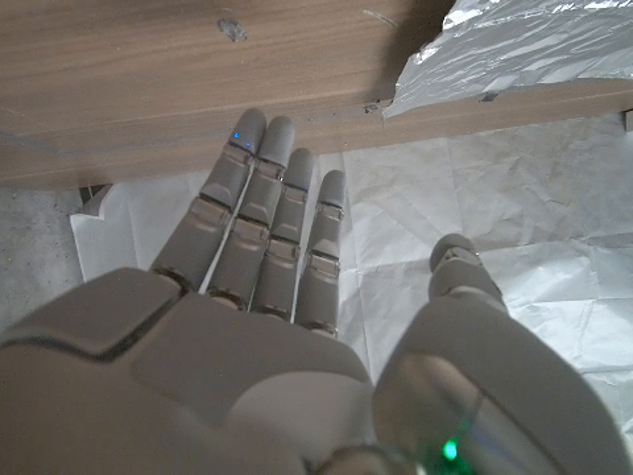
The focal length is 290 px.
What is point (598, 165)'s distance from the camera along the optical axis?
706 mm

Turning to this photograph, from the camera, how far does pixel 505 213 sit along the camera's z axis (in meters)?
0.670

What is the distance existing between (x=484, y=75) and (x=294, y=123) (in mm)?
218

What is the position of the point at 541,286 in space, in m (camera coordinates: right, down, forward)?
(0.469, 0.098, 0.658)

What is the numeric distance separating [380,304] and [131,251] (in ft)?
1.869

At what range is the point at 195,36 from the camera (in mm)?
190

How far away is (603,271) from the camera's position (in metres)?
0.662

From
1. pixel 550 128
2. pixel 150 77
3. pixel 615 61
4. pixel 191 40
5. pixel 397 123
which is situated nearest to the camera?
pixel 191 40

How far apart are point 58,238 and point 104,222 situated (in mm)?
99

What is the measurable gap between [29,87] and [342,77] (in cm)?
25.9

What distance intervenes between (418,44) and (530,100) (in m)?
0.356

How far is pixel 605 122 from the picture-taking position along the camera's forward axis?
726 mm

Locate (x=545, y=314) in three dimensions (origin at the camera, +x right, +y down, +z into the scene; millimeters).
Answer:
(490, 156, 675)

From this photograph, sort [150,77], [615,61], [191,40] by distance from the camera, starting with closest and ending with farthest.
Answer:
[191,40] < [150,77] < [615,61]

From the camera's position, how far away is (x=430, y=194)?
67.4 cm

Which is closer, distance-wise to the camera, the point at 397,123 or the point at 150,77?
the point at 150,77

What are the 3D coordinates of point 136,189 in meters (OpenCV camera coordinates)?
(-0.400, -0.098, 0.619)

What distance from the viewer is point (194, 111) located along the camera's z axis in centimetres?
30.7

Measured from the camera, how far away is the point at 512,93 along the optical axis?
1.433 ft

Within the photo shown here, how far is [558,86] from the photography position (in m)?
0.447

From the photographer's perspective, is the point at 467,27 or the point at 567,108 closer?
the point at 467,27

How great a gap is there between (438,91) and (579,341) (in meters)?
0.676

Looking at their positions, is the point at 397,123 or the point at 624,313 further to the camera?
the point at 624,313
